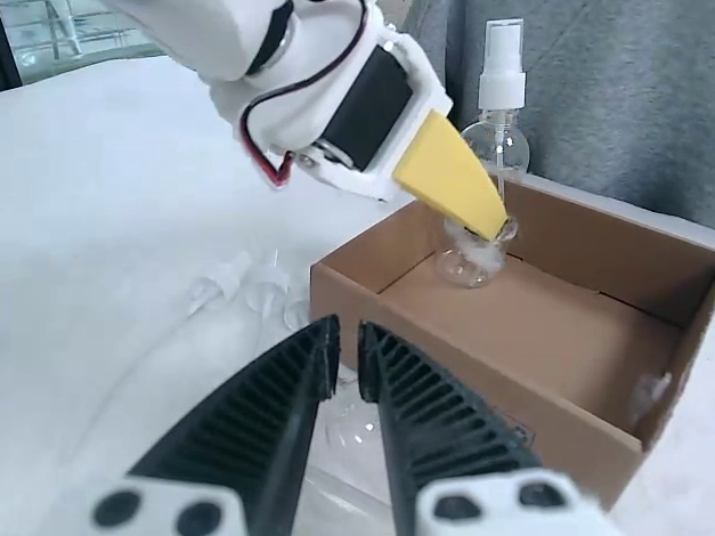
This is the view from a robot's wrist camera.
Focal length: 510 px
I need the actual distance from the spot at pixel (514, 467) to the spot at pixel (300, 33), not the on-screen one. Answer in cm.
12 cm
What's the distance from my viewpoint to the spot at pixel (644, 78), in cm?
44 cm
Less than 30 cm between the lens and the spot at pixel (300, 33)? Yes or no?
yes
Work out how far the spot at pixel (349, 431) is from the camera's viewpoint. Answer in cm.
25 cm
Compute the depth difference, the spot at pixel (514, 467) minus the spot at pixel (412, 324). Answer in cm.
-15 cm
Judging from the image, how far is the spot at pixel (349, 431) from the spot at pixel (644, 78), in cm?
40 cm
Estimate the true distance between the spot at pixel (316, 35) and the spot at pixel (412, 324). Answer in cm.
14 cm
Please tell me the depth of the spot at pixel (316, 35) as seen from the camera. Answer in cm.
14 cm
